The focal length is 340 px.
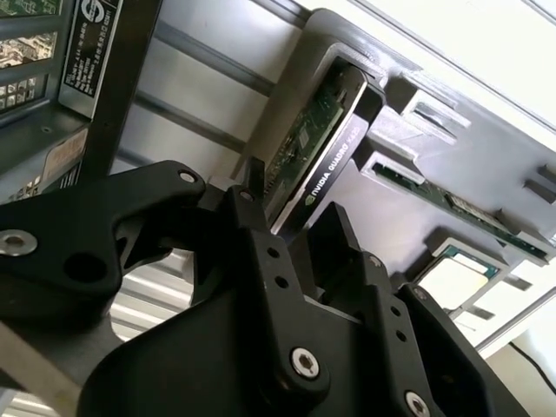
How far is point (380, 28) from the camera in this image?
0.177m

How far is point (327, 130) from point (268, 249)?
0.059 meters

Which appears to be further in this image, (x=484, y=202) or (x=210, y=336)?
(x=484, y=202)

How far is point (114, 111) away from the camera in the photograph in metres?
0.182

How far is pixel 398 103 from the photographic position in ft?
0.588

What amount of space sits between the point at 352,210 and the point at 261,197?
0.122 m

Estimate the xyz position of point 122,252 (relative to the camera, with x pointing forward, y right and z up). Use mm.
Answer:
(87, -40, -11)

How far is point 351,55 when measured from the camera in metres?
0.142

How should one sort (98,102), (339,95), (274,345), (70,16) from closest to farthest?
(274,345) → (339,95) → (70,16) → (98,102)

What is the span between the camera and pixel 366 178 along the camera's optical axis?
0.216 m

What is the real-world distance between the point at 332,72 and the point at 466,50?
3.57 inches

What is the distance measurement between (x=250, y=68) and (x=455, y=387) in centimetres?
17.0

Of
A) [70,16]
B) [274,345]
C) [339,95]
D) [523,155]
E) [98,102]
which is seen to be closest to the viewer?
[274,345]

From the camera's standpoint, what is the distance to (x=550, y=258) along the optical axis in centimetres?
21.8

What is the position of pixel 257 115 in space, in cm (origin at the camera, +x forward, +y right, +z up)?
(20.1, -1.1, 5.4)

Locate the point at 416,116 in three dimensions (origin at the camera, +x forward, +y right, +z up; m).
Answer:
(0.172, 0.070, 0.046)

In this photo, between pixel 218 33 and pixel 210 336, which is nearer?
pixel 210 336

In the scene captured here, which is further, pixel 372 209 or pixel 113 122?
pixel 372 209

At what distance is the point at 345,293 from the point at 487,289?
0.686 feet

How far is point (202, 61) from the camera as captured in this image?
0.612 feet

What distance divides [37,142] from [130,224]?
9.9 cm

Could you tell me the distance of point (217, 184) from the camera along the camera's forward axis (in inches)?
4.78

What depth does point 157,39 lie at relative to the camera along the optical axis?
0.594ft
